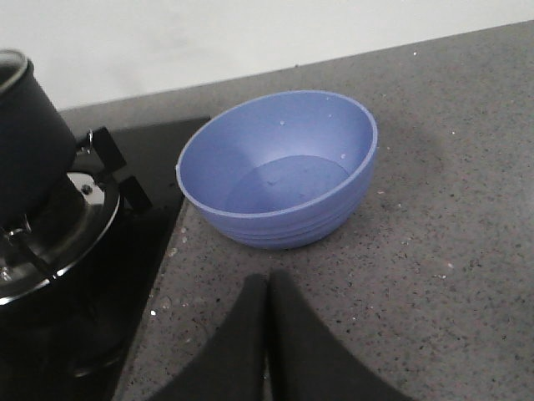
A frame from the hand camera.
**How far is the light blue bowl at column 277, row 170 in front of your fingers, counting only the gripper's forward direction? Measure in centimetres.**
24.3 cm

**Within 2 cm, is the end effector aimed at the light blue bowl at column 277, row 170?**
no

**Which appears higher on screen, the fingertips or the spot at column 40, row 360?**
the fingertips

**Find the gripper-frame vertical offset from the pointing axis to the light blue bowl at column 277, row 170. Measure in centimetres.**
3.8 cm down

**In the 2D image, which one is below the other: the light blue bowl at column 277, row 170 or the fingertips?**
the fingertips

